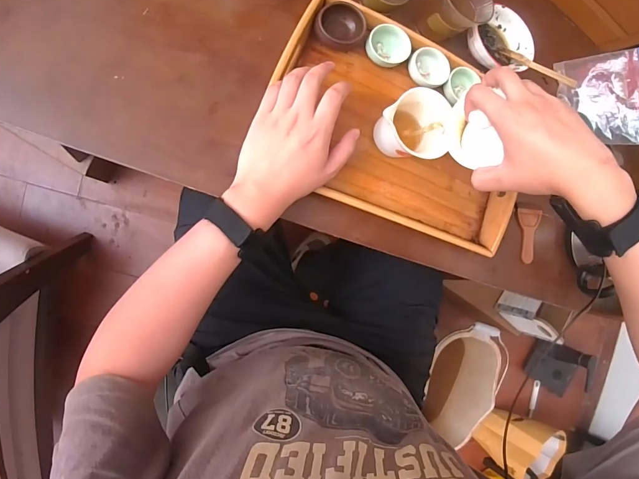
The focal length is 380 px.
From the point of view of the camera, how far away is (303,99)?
0.365 metres

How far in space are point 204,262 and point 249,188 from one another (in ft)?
0.278

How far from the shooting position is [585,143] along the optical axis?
0.238 metres

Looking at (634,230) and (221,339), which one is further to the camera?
(221,339)

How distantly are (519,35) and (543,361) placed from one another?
1.429 meters

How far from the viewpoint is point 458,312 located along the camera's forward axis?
52.64 inches

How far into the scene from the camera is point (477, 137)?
1.152 ft

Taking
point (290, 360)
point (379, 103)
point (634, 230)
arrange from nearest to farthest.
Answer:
point (634, 230) < point (290, 360) < point (379, 103)

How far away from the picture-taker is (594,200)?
0.750ft

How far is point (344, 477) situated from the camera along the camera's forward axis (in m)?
0.241

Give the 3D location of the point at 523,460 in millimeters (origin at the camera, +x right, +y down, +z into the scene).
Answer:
(705, 808, 1074)

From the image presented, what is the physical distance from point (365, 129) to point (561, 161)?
26.7 centimetres

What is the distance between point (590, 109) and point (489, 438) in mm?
1258

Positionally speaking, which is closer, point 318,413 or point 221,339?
point 318,413

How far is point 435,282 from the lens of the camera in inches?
26.03

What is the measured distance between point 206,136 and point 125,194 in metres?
0.707

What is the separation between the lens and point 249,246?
0.552 metres

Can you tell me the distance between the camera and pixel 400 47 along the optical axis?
1.519 feet

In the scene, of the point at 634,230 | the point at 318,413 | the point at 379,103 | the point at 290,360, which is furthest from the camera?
the point at 379,103

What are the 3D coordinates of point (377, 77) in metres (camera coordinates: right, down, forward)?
(0.068, -0.212, 0.465)

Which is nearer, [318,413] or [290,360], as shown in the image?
[318,413]

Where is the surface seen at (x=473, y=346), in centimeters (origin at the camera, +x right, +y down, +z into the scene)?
(46.9, 33.4, 108.2)

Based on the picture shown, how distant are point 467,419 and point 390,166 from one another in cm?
92.9
